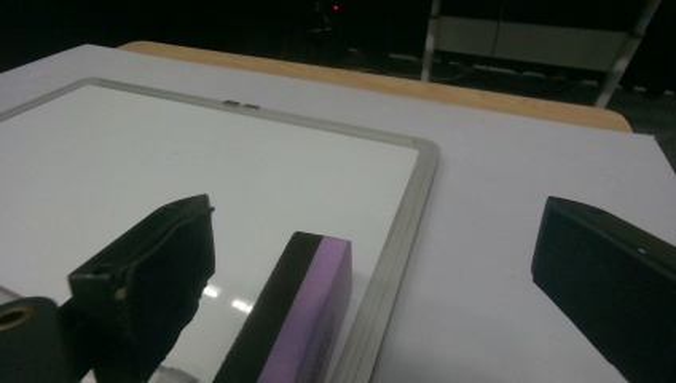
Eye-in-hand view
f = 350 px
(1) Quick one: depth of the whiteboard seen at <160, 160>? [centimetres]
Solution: Looks like 30.4 cm.
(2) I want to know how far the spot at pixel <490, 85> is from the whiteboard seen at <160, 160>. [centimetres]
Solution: About 203.3 cm apart.
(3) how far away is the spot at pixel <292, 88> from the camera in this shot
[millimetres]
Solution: 423 mm, roughly.
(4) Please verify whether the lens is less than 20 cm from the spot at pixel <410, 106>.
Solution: No
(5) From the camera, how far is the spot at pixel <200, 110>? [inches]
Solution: About 14.6 in.
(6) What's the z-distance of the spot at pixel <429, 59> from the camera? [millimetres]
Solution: The camera is 1643 mm from the spot at pixel <429, 59>.
